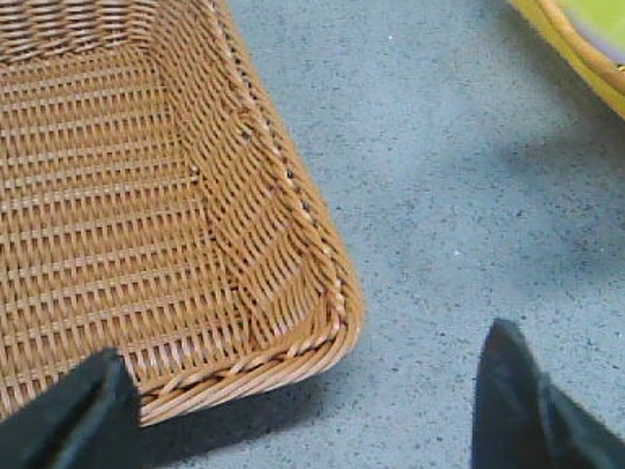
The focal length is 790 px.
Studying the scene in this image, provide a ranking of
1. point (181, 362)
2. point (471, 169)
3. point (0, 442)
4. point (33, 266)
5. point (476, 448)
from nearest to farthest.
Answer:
point (0, 442), point (476, 448), point (181, 362), point (33, 266), point (471, 169)

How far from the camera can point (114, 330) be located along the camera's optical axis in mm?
369

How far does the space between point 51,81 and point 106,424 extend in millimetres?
436

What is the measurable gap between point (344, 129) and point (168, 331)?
19.7 cm

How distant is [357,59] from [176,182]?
0.187 m

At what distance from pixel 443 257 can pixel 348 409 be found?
0.112 meters

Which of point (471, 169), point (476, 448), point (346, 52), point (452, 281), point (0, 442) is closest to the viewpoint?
point (0, 442)

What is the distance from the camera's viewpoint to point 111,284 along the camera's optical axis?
1.268 feet

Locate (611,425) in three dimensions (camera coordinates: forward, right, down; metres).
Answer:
(0.365, 0.137, 0.088)

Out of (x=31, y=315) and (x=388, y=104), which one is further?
(x=388, y=104)

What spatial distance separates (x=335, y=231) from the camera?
349 mm

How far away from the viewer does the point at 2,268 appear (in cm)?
38.9

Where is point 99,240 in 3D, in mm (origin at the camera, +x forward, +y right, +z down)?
(405, -108, 3)

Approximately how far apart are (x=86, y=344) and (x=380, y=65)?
0.296 meters

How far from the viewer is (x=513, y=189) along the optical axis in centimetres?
47.4

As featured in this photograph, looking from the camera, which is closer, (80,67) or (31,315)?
(31,315)

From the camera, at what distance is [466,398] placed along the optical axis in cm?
37.1

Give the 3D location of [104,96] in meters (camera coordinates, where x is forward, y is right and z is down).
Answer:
(0.490, -0.127, -0.084)

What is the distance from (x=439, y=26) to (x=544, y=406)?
53.7cm

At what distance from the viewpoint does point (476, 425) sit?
0.367 feet

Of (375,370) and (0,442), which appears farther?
(375,370)

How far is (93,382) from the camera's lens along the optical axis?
0.099 metres

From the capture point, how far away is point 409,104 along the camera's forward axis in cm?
52.6
